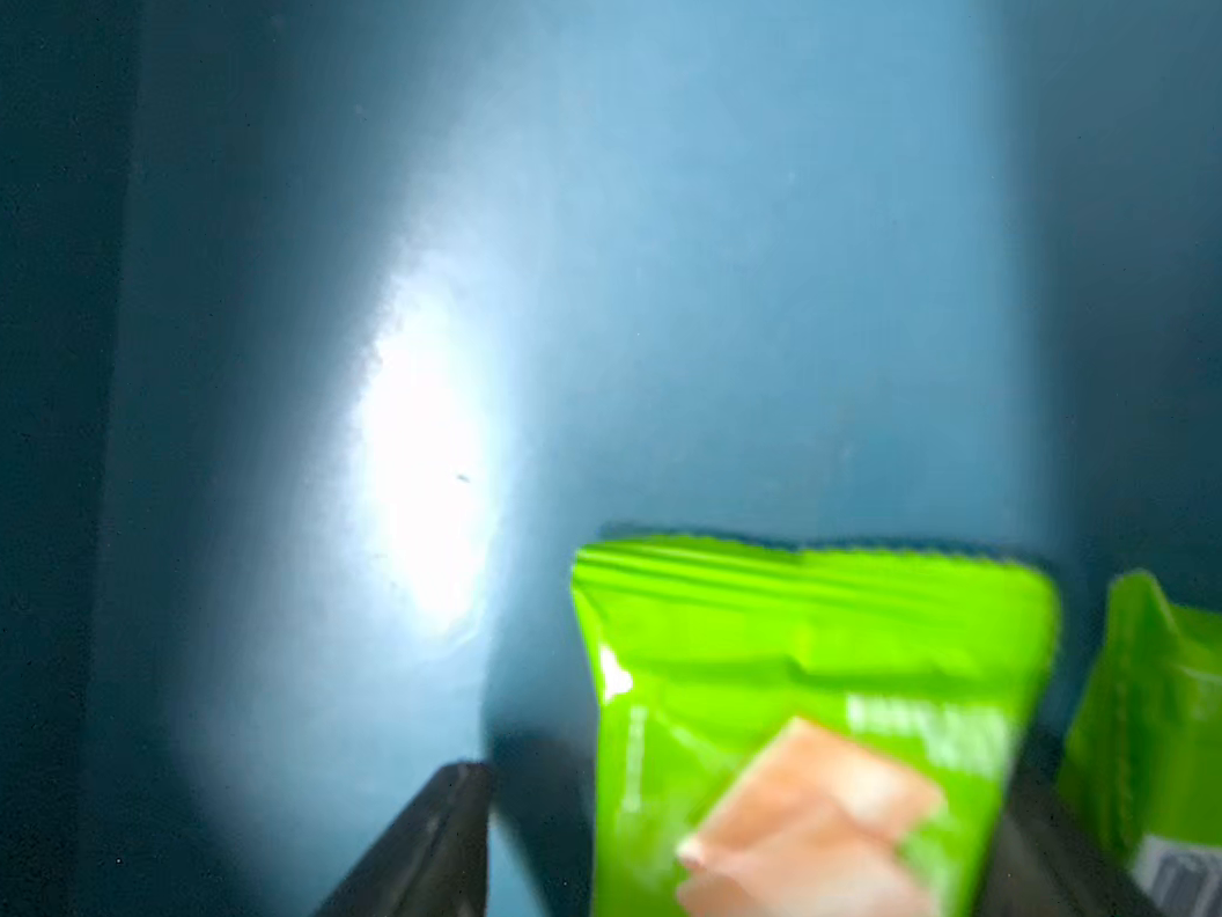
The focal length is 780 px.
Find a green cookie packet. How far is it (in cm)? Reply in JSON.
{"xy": [796, 802], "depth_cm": 8.4}
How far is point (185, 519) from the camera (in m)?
0.092
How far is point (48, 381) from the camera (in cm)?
8.0
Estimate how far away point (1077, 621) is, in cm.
9.8
